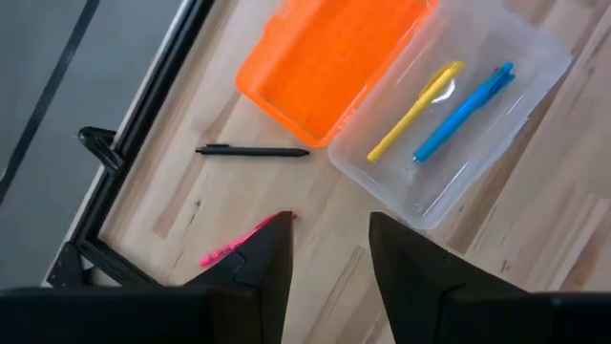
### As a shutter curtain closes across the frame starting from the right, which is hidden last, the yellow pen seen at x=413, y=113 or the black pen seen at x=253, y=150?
the black pen

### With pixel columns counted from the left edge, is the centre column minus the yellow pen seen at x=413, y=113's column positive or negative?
negative

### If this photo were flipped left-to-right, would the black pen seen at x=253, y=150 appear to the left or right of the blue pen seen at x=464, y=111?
right

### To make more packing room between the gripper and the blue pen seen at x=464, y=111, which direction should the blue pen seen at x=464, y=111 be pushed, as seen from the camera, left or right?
right

